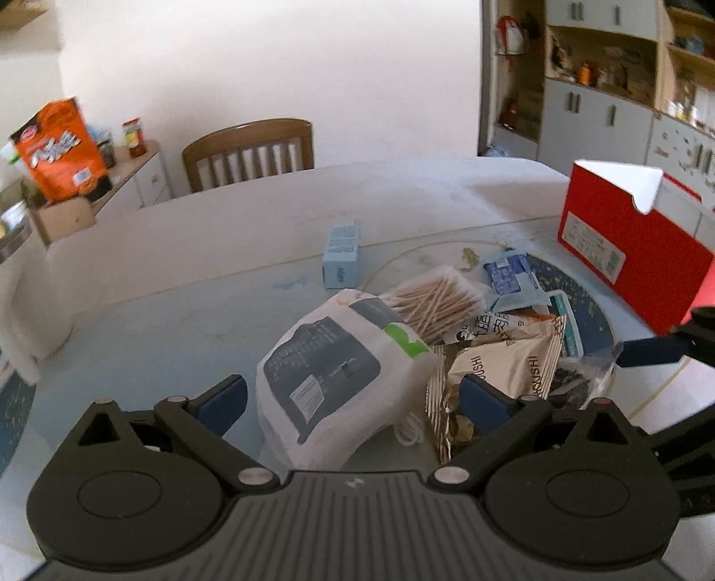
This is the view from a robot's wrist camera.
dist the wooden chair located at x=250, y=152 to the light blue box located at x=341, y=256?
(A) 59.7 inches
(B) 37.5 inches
(B)

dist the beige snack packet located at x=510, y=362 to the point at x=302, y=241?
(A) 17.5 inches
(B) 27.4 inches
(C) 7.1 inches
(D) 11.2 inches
(D)

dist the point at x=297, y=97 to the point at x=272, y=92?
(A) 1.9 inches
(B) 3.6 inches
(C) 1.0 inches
(B)

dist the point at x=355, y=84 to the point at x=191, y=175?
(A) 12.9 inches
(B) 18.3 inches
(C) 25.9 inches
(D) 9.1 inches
(C)

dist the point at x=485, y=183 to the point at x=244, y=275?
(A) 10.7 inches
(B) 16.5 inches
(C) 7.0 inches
(B)

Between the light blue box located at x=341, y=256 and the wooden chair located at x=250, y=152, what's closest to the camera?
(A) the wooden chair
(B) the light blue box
(B)

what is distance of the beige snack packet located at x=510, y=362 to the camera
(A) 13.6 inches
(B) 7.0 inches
(B)

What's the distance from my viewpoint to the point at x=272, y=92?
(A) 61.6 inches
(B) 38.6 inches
(B)

